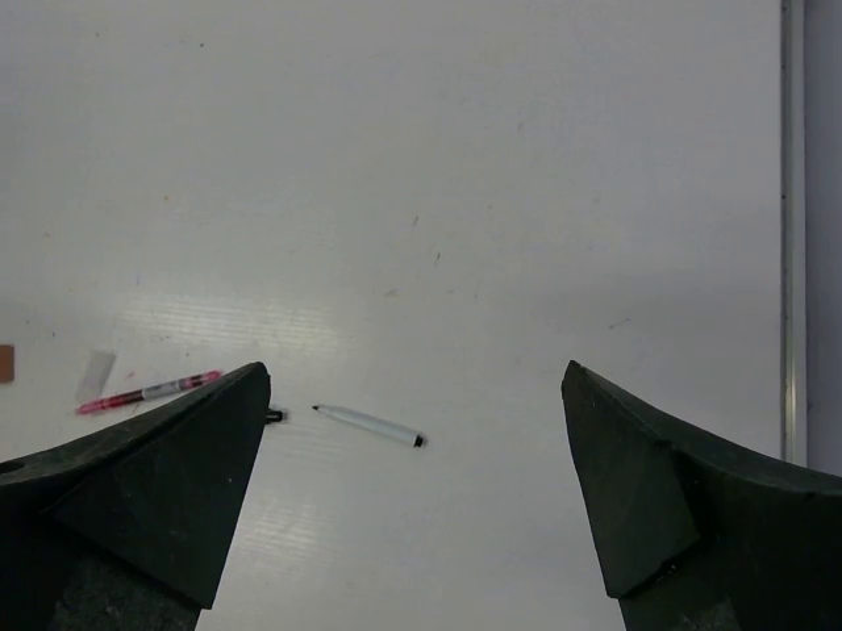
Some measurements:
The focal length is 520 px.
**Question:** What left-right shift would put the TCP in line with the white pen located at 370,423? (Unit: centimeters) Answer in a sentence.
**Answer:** The lateral move that lines the hand up with the white pen located at 370,423 is 4.1 centimeters to the left.

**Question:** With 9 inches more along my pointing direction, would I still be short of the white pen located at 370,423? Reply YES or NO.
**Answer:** NO

